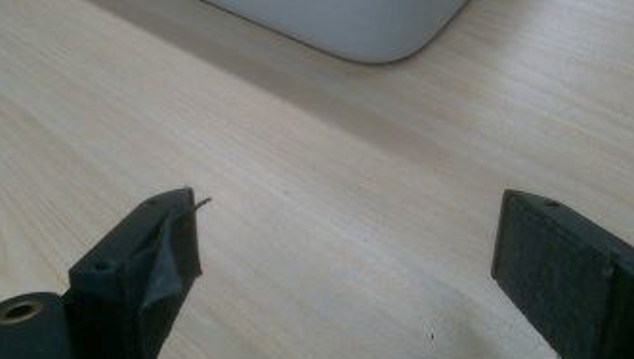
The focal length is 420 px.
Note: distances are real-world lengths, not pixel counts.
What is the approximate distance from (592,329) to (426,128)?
10.6cm

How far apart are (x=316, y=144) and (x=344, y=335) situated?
73 mm

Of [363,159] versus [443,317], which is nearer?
[443,317]

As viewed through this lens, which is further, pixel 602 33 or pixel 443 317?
pixel 602 33

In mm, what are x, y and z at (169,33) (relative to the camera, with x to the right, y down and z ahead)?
(-76, -75, 211)

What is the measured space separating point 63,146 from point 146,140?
37 millimetres

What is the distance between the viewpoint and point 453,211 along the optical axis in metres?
0.14

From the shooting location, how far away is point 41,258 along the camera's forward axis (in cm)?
14.6

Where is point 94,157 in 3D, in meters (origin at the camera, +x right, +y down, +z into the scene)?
(-0.093, -0.009, 0.170)

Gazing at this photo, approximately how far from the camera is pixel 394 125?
0.545 ft

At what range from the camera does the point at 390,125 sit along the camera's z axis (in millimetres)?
166

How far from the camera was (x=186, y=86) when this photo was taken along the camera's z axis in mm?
188

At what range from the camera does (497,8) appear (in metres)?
0.20

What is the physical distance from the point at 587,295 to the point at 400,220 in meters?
0.08

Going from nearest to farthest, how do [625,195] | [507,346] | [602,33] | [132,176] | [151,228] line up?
[151,228], [507,346], [625,195], [132,176], [602,33]

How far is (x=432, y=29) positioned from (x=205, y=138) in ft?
0.35

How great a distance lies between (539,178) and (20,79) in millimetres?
237

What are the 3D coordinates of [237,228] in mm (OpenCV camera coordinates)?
(-28, 17, 147)

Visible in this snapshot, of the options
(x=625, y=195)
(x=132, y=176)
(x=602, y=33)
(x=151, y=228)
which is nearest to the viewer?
(x=151, y=228)

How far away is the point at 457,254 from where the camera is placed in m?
0.14

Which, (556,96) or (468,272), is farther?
(556,96)

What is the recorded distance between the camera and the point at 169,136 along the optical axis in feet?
0.57

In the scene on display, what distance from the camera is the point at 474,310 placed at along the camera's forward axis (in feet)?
0.41
